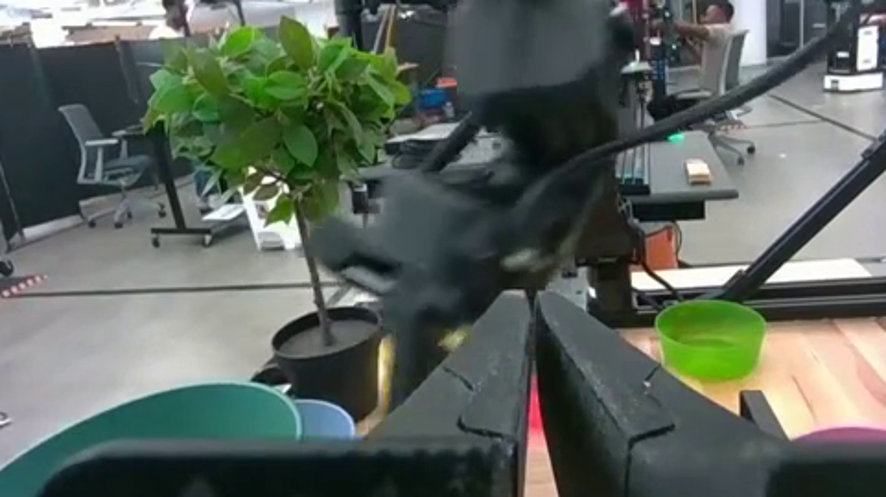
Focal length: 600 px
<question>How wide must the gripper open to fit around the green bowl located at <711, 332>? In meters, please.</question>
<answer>0.104m, roughly.</answer>
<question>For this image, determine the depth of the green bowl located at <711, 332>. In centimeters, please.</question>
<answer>I'd say 69.3cm.</answer>
